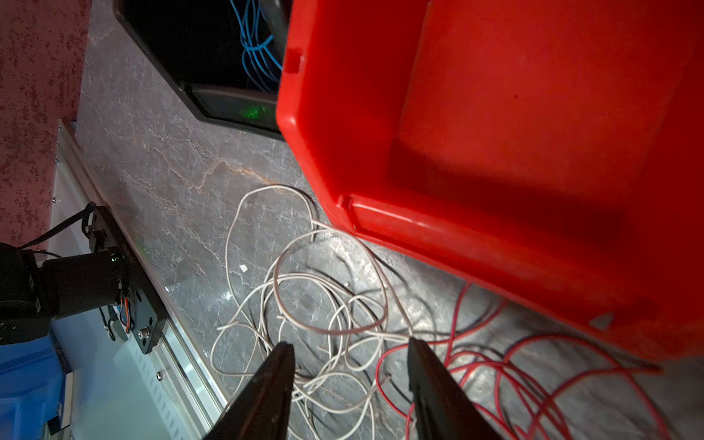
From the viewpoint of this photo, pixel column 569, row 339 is 10.7 centimetres away.
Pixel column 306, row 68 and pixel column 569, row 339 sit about 14.5 centimetres from each other.
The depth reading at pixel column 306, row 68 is 7.2 centimetres.
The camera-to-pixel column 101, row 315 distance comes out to 37.9 centimetres.
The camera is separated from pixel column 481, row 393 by 12.6 centimetres.
